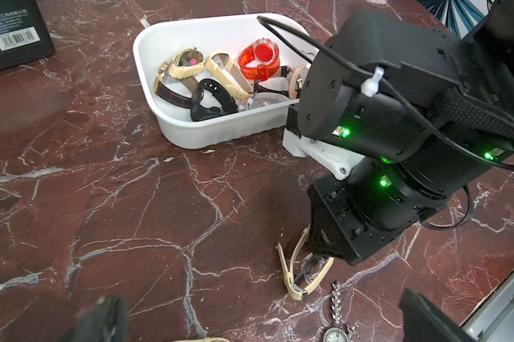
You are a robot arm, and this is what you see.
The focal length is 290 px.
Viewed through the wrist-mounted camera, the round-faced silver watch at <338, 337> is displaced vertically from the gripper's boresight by 0.19 m down.
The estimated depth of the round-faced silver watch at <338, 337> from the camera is 0.28 m.
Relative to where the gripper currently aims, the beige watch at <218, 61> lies 0.06 m left and 0.00 m up.
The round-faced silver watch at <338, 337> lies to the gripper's right.
